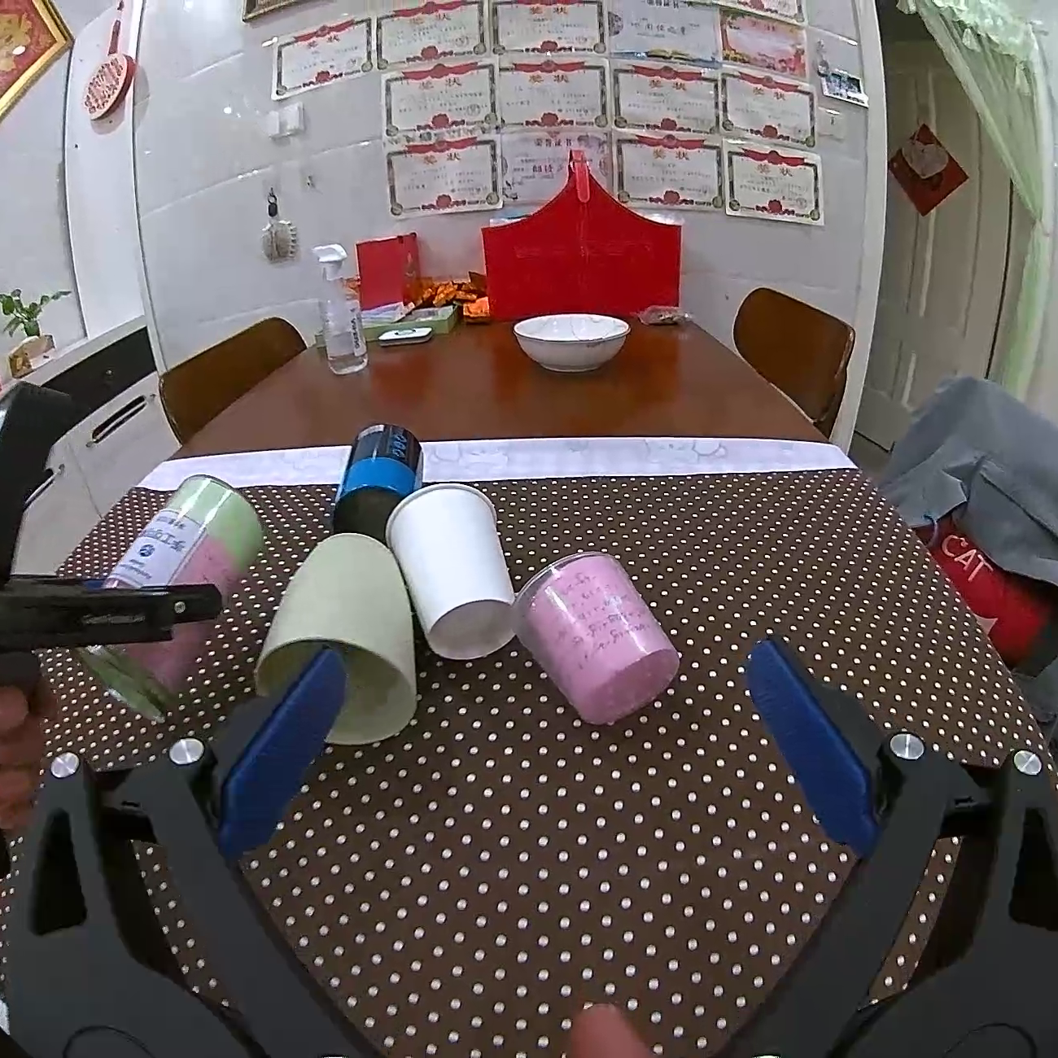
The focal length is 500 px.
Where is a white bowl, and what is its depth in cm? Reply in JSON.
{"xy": [541, 339], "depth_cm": 65.0}
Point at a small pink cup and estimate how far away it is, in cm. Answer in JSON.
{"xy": [582, 618], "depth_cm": 22.7}
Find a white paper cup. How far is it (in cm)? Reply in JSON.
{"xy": [442, 534], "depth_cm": 27.8}
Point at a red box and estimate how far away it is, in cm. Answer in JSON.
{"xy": [387, 262], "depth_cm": 98.2}
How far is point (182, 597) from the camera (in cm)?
18.4
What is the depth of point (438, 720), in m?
0.241
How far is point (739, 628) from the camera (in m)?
0.283
